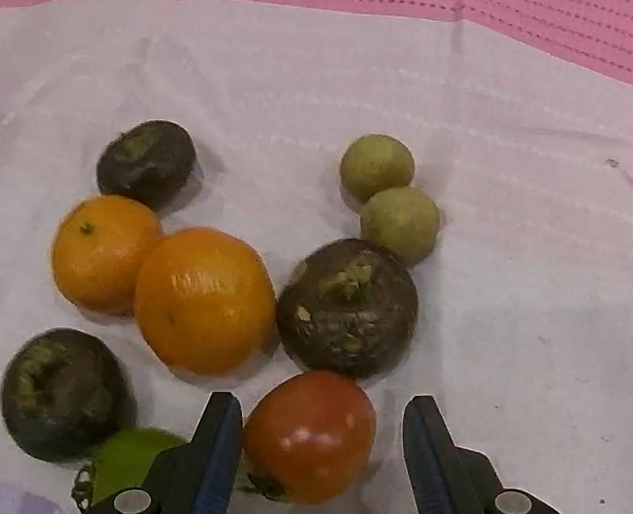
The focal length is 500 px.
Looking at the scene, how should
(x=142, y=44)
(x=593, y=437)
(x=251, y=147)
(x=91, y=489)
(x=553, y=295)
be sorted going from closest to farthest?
(x=91, y=489) → (x=593, y=437) → (x=553, y=295) → (x=251, y=147) → (x=142, y=44)

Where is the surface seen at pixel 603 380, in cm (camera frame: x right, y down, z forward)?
(9.2, 3.9, 13.7)

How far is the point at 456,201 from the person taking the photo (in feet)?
0.551

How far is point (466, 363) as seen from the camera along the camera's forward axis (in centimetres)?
14.2

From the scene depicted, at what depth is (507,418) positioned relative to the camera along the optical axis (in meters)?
0.133

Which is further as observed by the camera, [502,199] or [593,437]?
[502,199]

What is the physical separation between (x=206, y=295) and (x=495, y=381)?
8.7 cm

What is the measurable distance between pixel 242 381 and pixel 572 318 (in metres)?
0.107

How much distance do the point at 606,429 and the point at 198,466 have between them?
4.79 inches

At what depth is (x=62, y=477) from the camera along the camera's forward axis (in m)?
0.126

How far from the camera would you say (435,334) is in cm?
14.6

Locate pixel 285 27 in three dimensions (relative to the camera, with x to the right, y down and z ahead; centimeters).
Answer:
(-1.5, -11.0, 22.1)

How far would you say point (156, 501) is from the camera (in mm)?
76

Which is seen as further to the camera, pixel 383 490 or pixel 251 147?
pixel 251 147

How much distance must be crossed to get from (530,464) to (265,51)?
0.195m

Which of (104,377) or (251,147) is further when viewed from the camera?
(251,147)

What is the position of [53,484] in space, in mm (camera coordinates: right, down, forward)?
(-80, 68, 125)

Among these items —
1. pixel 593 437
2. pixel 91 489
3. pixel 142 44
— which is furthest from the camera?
pixel 142 44

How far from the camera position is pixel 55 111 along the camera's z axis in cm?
20.0

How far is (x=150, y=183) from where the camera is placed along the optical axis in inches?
6.17

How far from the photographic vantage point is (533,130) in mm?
184

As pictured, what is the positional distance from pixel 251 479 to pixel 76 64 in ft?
0.691

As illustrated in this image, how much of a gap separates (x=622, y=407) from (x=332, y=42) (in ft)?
0.623
